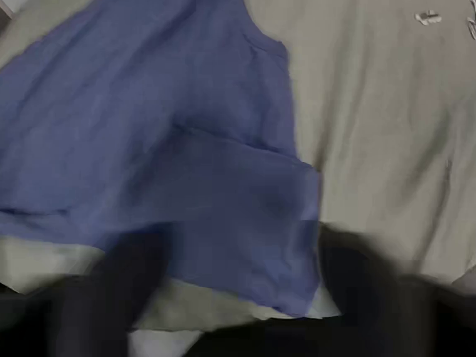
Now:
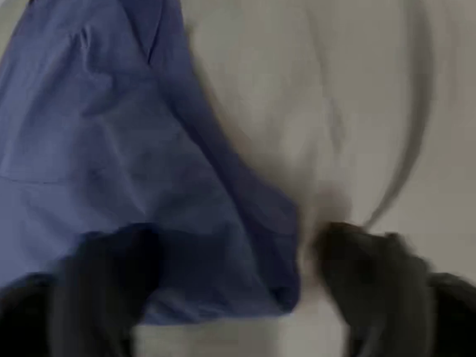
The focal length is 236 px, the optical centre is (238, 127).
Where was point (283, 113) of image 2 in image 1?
[268, 21]
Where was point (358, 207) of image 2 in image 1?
[302, 58]
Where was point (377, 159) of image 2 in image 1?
[313, 41]
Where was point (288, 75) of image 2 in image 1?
[273, 9]
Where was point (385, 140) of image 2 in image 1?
[318, 34]
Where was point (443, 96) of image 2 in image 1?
[358, 25]
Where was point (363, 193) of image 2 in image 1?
[305, 53]
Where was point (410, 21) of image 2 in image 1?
out of view
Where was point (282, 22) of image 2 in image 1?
out of view
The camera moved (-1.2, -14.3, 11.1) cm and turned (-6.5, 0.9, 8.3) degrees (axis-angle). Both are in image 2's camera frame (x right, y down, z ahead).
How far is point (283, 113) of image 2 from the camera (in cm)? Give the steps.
Match in image 1: (268, 21)
Lens distortion: too large to triangulate
Depth by eye ≈ 12.2 cm
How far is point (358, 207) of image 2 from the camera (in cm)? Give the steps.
Match in image 1: (302, 58)
Lens distortion: too large to triangulate
Depth by eye ≈ 10.6 cm
